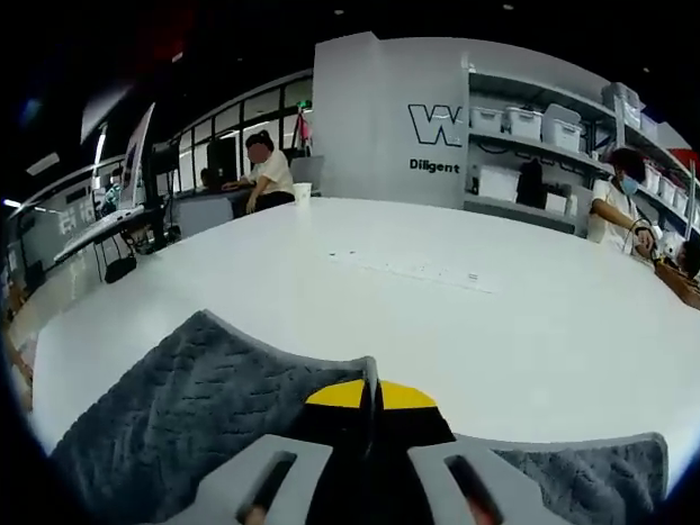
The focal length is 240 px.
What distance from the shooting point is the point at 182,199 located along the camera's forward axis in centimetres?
213.0

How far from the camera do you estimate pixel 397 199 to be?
2509 millimetres

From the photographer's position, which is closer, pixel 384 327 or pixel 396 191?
pixel 384 327

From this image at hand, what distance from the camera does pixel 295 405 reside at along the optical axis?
0.132 metres

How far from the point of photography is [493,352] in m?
0.178

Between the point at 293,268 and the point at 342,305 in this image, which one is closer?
the point at 342,305

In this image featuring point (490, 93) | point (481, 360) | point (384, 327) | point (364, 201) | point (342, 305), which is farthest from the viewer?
point (490, 93)

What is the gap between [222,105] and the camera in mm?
3492

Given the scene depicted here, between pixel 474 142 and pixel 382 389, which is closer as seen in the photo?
pixel 382 389

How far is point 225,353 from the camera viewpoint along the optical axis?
170 millimetres

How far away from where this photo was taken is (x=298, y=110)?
2981 millimetres

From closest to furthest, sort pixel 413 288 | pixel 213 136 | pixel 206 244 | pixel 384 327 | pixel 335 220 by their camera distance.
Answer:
pixel 384 327 < pixel 413 288 < pixel 206 244 < pixel 335 220 < pixel 213 136

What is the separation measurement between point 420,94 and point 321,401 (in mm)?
2715

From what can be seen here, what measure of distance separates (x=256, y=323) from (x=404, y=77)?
2742mm

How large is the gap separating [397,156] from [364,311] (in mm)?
2442

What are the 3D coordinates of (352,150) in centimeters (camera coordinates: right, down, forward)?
(1.6, -123.7, 240.8)

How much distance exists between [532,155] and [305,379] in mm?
2662

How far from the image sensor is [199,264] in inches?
14.98

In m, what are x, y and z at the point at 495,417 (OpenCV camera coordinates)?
(0.101, 0.109, 0.117)

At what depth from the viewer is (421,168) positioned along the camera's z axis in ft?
7.506

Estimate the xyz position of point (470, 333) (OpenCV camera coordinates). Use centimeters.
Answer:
(11.9, 6.9, 20.6)

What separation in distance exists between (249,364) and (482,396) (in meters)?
0.182

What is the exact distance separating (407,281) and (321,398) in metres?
0.242
